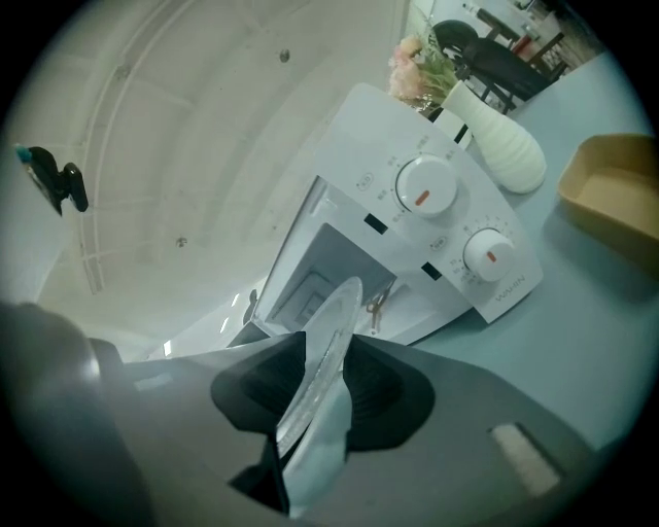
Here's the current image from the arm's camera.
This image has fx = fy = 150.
the spot at pixel (410, 308) depth (mm): 212
depth to the spot at pixel (371, 191) (mm): 107
the spot at pixel (285, 306) z-depth (mm): 380
estimated 3D distance, the spot at pixel (330, 176) to the spot at pixel (415, 224) (mm): 74
